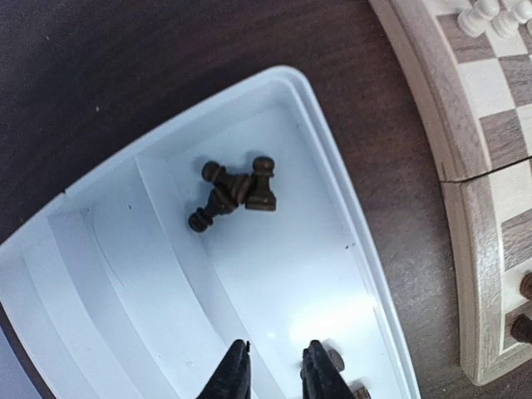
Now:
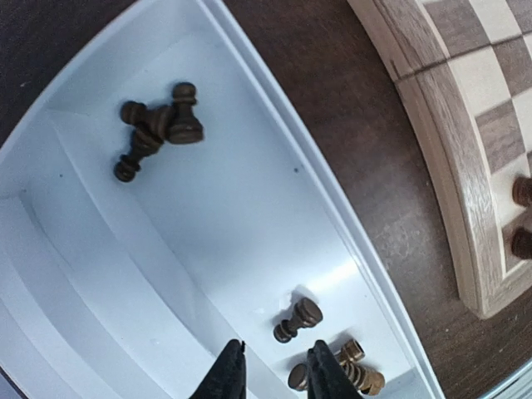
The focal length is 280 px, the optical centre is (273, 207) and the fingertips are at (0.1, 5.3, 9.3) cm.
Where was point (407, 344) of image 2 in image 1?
[409, 396]
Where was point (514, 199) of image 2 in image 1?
[521, 292]
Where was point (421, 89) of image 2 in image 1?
[462, 197]
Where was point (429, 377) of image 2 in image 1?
out of view
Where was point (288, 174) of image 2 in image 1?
[340, 249]
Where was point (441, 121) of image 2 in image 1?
[473, 226]
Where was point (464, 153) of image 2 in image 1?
[485, 252]
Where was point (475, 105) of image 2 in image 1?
[504, 213]
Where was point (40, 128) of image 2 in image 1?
[123, 167]
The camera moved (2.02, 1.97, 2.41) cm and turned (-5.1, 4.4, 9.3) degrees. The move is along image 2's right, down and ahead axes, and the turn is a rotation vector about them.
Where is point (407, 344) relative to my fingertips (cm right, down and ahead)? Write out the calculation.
In image 1: (409, 396)
Lens distortion: too large to triangulate
Depth by eye ≈ 10.8 cm
Right of the camera ≈ 6.1 cm
Down from the camera ≈ 6.3 cm
Offset = (right, down, depth) - fingertips = (6.1, 6.3, 10.8) - (0.1, 5.3, 9.3) = (6.0, 1.0, 1.5) cm
Between the fingers? no
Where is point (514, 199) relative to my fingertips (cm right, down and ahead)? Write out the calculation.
In image 1: (521, 292)
Lens distortion: too large to triangulate
Depth by eye ≈ 10.8 cm
Right of the camera ≈ 12.5 cm
Down from the camera ≈ -0.4 cm
Offset = (right, down, depth) - fingertips = (12.5, -0.4, 10.8) - (0.1, 5.3, 9.3) = (12.4, -5.7, 1.5) cm
Between the fingers? no
